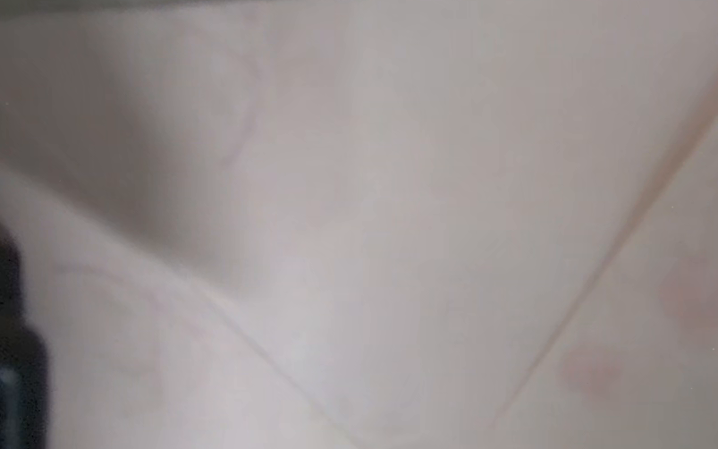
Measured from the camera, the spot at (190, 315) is 3 in away.
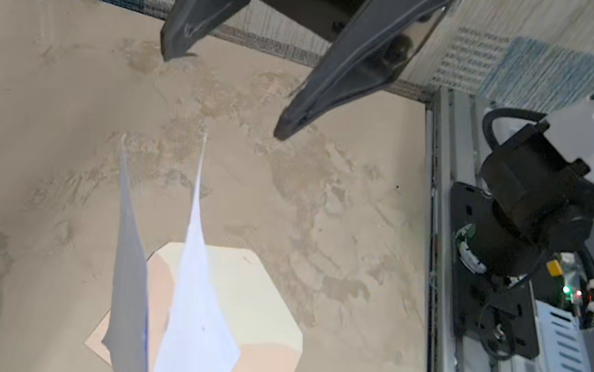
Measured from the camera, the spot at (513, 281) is 22 in away.
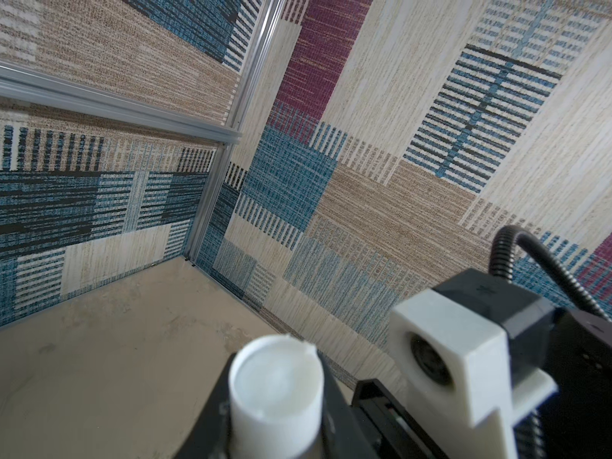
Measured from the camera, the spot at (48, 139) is 13 in away.
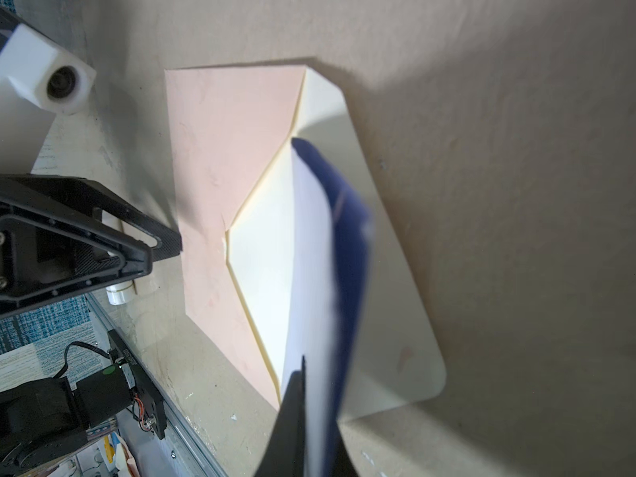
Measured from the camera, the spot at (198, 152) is 6 in away.
